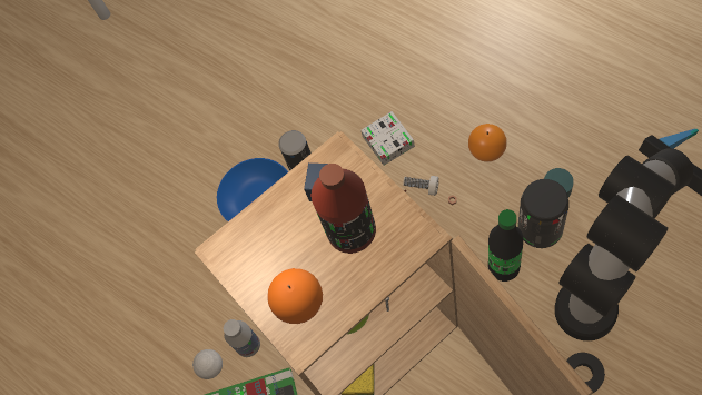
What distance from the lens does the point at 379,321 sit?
1.348 metres

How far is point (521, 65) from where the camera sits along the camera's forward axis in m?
1.763

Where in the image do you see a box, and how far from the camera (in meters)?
(387, 138), 1.699 meters

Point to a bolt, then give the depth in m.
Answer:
[423,184], 1.650 m

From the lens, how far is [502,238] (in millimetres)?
1422

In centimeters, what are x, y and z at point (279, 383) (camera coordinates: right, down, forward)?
(-12.8, 33.5, 153.5)

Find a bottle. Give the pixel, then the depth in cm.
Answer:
(344, 209), 105.7 cm

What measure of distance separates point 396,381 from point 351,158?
48.2cm

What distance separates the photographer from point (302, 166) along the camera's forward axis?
1.243 meters

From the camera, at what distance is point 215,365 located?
1.537 metres

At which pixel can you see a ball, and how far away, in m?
(207, 364), 1.531 m

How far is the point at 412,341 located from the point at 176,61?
2.719ft

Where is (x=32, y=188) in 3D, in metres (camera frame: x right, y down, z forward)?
(-0.672, -0.019, 1.799)

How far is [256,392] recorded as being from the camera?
153.5 cm

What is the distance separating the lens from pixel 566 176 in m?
1.605

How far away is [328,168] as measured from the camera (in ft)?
3.389

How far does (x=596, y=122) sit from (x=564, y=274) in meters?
0.450

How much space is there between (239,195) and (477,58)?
0.577 m
